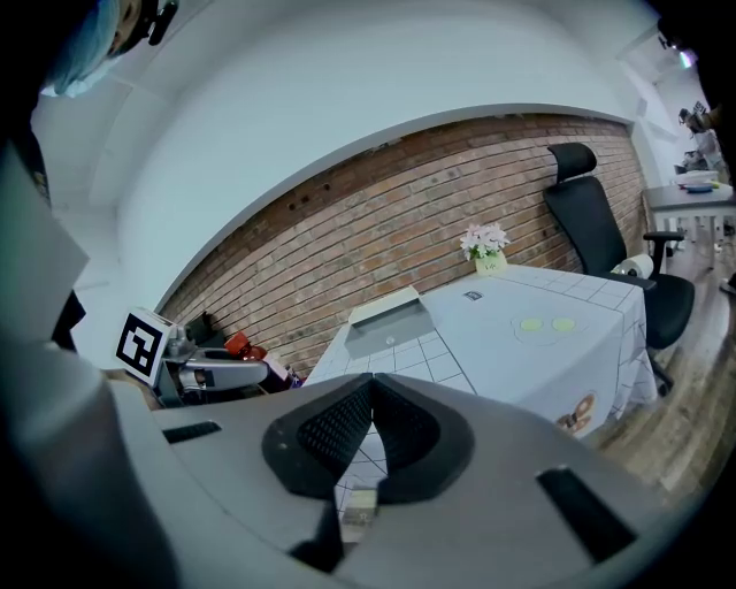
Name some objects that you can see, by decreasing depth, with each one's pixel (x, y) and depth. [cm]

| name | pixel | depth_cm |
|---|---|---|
| white flower pot | [496, 262] | 57.1 |
| red object | [239, 346] | 19.2 |

